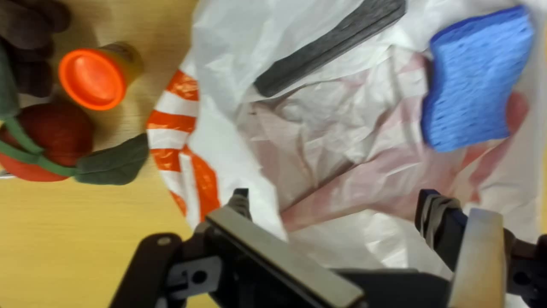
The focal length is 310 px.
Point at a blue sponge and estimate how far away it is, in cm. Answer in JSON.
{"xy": [476, 81], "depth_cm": 26.8}
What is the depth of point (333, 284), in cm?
7.7
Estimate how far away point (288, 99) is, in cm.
30.9
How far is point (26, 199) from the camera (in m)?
0.426
